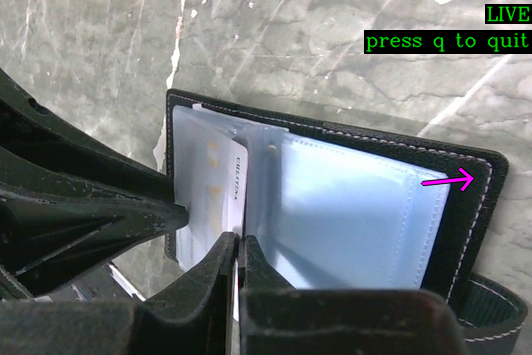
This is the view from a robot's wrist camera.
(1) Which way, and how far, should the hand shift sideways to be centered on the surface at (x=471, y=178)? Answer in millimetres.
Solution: Approximately 64 mm right.
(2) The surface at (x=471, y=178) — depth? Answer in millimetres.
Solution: Looks like 96 mm.
